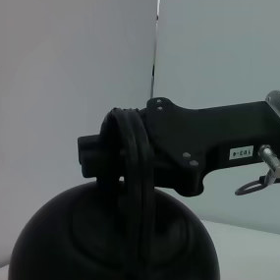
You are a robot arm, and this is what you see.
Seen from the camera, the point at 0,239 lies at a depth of 64 centimeters.
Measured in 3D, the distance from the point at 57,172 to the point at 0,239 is 11 centimeters.
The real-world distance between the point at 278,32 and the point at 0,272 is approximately 47 centimeters.
